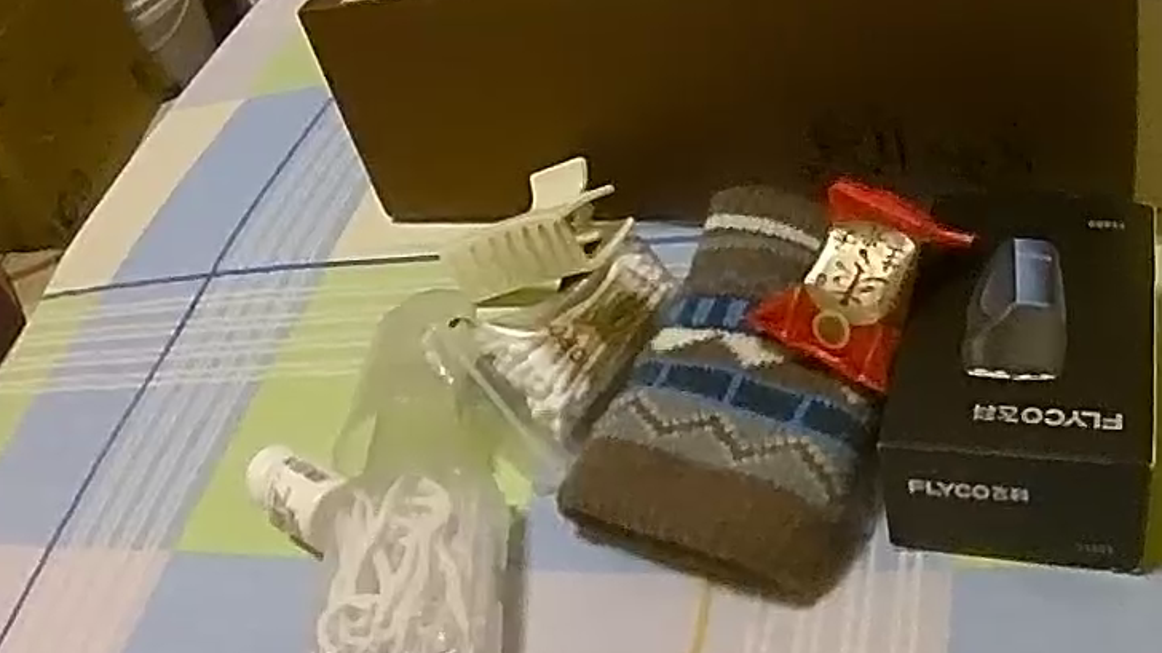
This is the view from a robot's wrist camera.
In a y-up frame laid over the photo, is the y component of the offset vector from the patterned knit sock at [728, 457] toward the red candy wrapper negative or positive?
Positive.
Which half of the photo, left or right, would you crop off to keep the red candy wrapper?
Left.
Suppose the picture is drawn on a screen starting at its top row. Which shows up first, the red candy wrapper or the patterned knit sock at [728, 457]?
The red candy wrapper.
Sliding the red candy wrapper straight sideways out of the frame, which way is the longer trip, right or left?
Left.
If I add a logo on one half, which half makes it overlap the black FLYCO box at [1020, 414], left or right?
Right.
